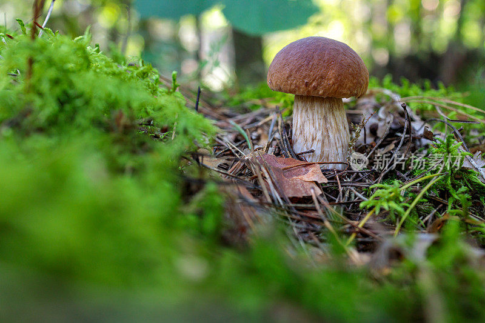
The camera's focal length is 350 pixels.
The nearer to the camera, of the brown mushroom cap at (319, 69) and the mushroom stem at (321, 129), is the brown mushroom cap.
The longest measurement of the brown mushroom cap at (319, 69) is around 2.9 in.
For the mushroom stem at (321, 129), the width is 2.0 in.
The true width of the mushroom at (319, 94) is 2.9 in.
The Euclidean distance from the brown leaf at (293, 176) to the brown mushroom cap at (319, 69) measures 3.2 in.
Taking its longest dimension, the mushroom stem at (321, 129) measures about 2.8 in.
